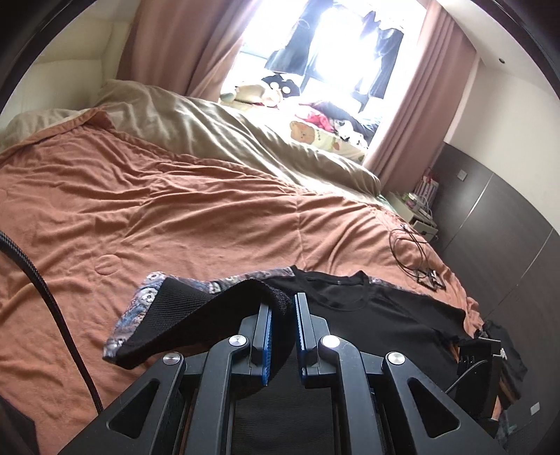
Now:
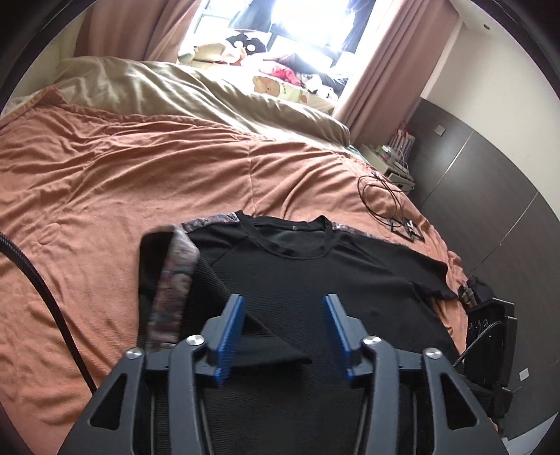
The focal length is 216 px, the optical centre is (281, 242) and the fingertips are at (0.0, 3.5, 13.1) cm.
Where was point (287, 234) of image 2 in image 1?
[333, 288]
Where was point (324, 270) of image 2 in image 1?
[363, 320]
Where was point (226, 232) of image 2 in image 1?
[284, 285]
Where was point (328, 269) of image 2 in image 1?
[366, 319]
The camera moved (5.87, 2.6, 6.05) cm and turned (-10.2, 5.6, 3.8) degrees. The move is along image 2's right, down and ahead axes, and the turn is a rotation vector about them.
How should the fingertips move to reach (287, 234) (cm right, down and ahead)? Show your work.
Same point in image 1: (333, 288)
Lens distortion: too large to triangulate
Depth ≈ 39.5 cm
Right of the camera = (x - centre x) × depth / focal length = (287 - 281) × 39.5 / 216 = 1.1 cm
Down from the camera = (y - centre y) × depth / focal length = (234 - 242) × 39.5 / 216 = -1.5 cm
From the fingertips = (right, down, depth) - fingertips = (1.1, -1.5, 39.5) - (0.0, 3.5, 13.1) = (1.1, -5.0, 26.4) cm
Between the fingers? no
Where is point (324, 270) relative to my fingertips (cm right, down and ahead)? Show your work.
Same point in image 1: (363, 320)
Lens distortion: too large to triangulate
Depth ≈ 36.7 cm
Right of the camera ≈ 7.6 cm
Down from the camera ≈ 5.0 cm
From the fingertips = (right, down, depth) - fingertips = (7.6, 5.0, 36.7) - (0.0, 3.5, 13.1) = (7.6, 1.5, 23.6) cm
Between the fingers? no
